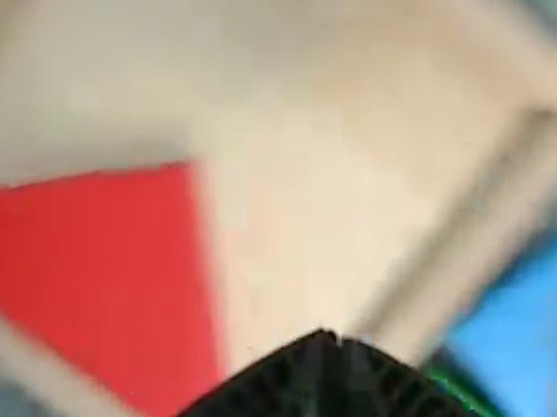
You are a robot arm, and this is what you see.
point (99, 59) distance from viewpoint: 7 in
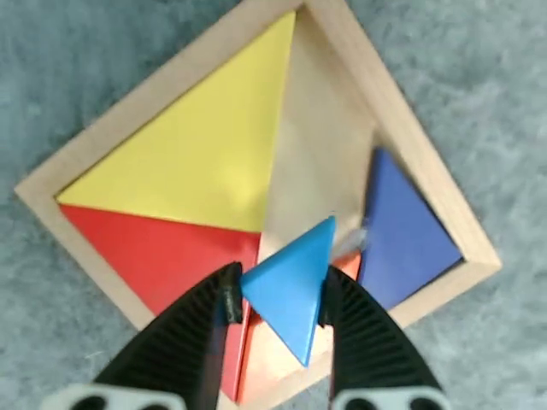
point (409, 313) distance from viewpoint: 6 in
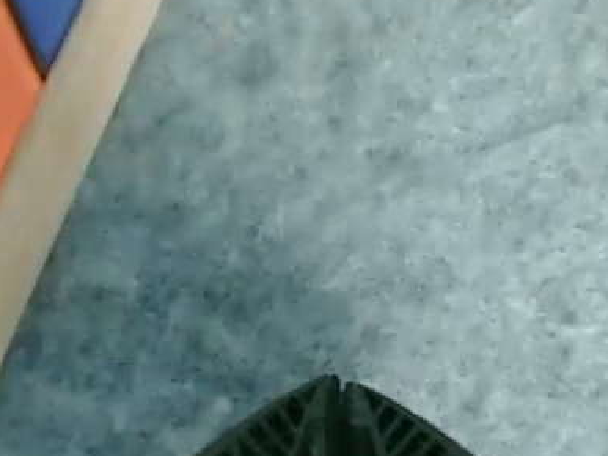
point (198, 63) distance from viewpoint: 6 in
